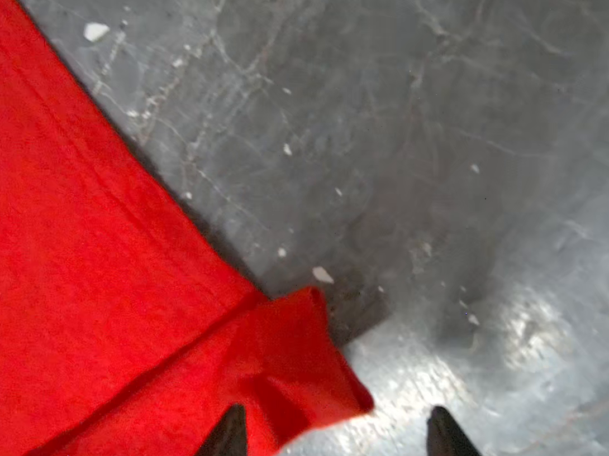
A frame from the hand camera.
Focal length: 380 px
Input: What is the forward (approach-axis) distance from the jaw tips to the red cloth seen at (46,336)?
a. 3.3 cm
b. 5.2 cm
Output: b.
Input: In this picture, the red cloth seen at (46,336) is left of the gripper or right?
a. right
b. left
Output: b.
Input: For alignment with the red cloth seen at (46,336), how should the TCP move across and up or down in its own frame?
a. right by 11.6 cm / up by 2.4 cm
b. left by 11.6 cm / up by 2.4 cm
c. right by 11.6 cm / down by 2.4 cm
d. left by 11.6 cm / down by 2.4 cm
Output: d.
